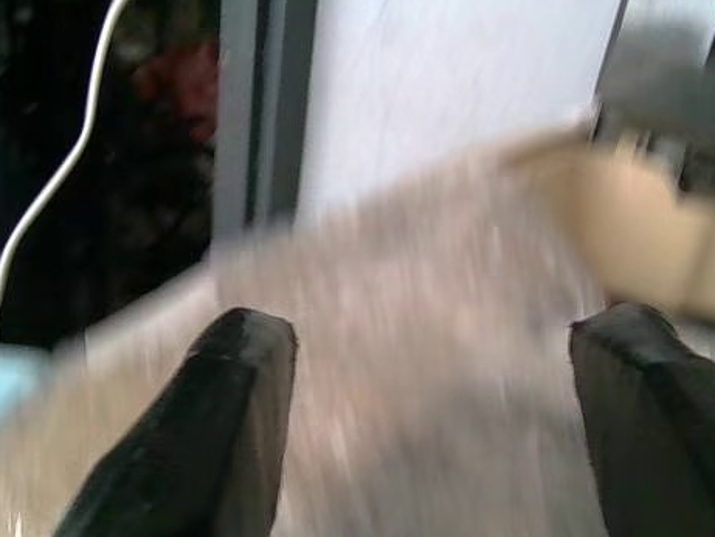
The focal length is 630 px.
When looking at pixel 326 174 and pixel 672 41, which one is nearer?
pixel 672 41

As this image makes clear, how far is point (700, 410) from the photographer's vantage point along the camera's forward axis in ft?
0.215

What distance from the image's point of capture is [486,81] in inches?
23.04

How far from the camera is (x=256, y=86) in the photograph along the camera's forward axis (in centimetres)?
69.9

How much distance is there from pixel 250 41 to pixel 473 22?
0.241 m

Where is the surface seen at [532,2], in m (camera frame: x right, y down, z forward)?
(0.151, -0.229, 0.543)

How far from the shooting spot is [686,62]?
38.1 cm

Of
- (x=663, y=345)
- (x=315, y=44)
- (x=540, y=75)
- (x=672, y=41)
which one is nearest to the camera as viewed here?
(x=663, y=345)

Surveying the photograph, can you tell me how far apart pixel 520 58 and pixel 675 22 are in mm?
186

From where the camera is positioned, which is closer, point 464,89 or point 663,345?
point 663,345

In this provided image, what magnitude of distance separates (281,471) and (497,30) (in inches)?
21.84

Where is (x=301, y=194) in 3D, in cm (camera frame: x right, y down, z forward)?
(-6.4, -8.5, 73.4)

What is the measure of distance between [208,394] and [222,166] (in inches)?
26.93

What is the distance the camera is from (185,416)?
0.067 m

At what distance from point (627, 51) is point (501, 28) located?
0.186m

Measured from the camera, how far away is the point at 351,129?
67.9cm

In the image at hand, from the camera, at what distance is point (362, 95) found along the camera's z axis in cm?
66.2

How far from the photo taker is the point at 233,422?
0.067 m

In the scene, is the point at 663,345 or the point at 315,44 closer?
the point at 663,345

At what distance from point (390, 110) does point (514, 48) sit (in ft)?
0.466

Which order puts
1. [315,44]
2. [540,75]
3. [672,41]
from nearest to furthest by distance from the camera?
1. [672,41]
2. [540,75]
3. [315,44]

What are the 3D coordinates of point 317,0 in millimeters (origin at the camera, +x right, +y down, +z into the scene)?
(-42, -279, 671)

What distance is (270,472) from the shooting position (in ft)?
0.256
